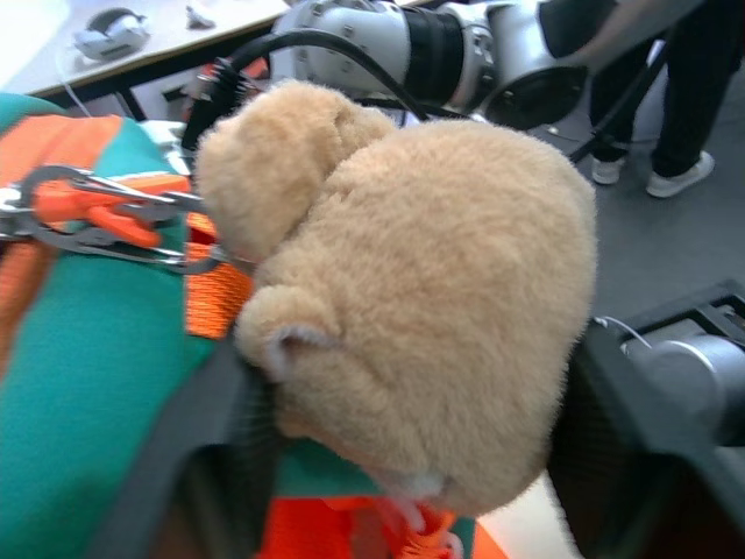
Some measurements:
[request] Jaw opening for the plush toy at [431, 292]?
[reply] Around 5.8 cm across.
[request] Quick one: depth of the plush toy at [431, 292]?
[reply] About 6.8 cm from the camera.
